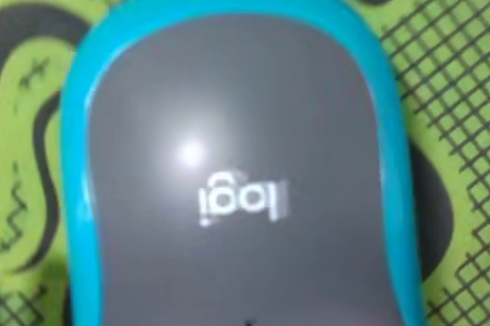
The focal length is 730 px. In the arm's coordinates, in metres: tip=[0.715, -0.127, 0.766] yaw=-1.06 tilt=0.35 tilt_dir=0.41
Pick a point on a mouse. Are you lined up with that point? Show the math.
Mouse: pixel (244, 196)
Where the gripper would land: (251, 302)
Error right in the image: about -0.002 m
Error up in the image: about 0.019 m
Image right, in the arm's axes = (cos(yaw), sin(yaw)) = (cos(-1.06), sin(-1.06)) = (0.489, -0.872)
Image up, in the arm's axes = (-sin(yaw), cos(yaw)) = (0.872, 0.489)
Move = error right * image right + error up * image up = -0.002 * (0.489, -0.872) + 0.019 * (0.872, 0.489) = (0.016, 0.011) m
New position = tip + move = (0.715, -0.127) + (0.016, 0.011) = (0.731, -0.116) m
Distance to move = sqrt(0.016^2 + 0.011^2) = 0.019 m
Lined up (within 0.02 m)? 0.019 < 0.02, so yes
